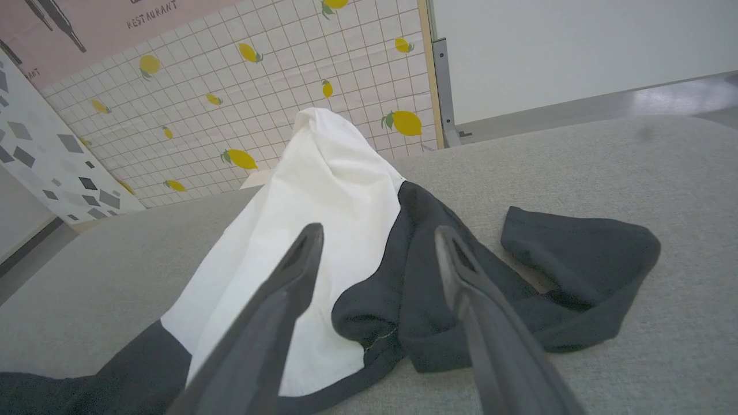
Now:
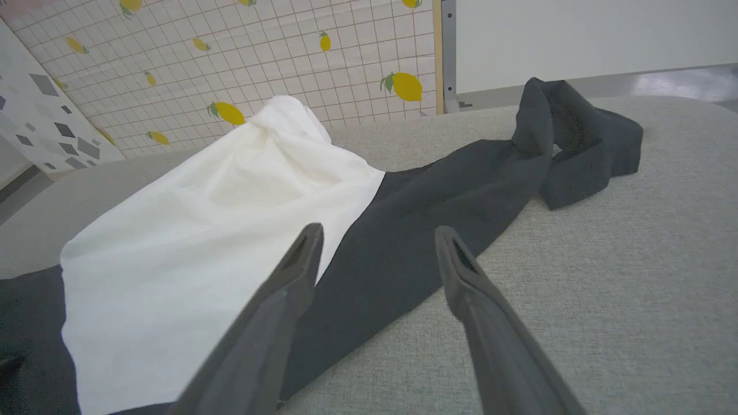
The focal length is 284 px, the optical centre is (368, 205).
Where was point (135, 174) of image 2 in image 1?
[155, 224]
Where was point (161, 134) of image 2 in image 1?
[178, 181]
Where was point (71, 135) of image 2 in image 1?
[94, 187]
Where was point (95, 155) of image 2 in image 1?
[116, 205]
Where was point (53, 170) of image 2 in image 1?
[76, 221]
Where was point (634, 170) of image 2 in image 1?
[625, 193]
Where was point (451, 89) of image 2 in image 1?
[449, 121]
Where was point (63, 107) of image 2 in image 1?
[87, 162]
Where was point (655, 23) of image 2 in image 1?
[641, 42]
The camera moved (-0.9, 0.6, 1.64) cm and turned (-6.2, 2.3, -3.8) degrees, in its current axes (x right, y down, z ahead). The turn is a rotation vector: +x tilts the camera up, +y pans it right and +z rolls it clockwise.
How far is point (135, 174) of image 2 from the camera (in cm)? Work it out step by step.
Match in image 1: (155, 224)
Lens distortion: small
Corrected for the turn = (155, 224) rotated by (6.2, -2.3, 3.8) degrees = (137, 178)
Shift in y = 178 - 174 = 4 px, too small to triangulate
Depth by eye ≈ 41.5 cm
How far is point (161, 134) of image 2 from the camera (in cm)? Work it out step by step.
Match in image 1: (178, 181)
Lens distortion: small
Corrected for the turn = (178, 181) rotated by (6.2, -2.3, 3.8) degrees = (161, 135)
Shift in y = 135 - 134 = 1 px, too small to triangulate
Depth by eye ≈ 103.8 cm
